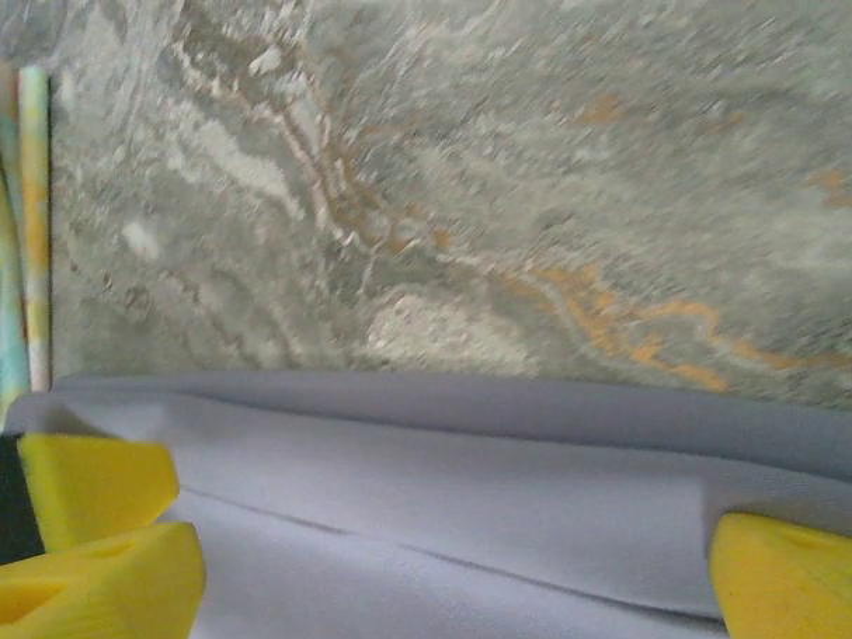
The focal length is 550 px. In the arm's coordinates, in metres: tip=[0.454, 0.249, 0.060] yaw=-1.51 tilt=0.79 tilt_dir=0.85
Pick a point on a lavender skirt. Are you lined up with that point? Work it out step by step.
Lavender skirt: pixel (491, 520)
Going straight down, the gripper lands at: (534, 511)
Offset right in the image: about -0.010 m
Offset up in the image: about -0.002 m
Image right, in the arm's axes = (cos(yaw), sin(yaw)) = (cos(-1.51), sin(-1.51)) = (0.061, -0.998)
Image up, in the arm's axes = (-sin(yaw), cos(yaw)) = (0.998, 0.061)
Move = offset right * image right + offset up * image up = -0.010 * (0.061, -0.998) + (-0.002) * (0.998, 0.061) = (-0.003, 0.010) m
Goal = tip + move = (0.454, 0.249) + (-0.003, 0.010) = (0.451, 0.259) m
Length of the move = sqrt((-0.003)^2 + 0.010^2) = 0.010 m
Lined up (within 0.02 m)? 0.010 < 0.02, so yes
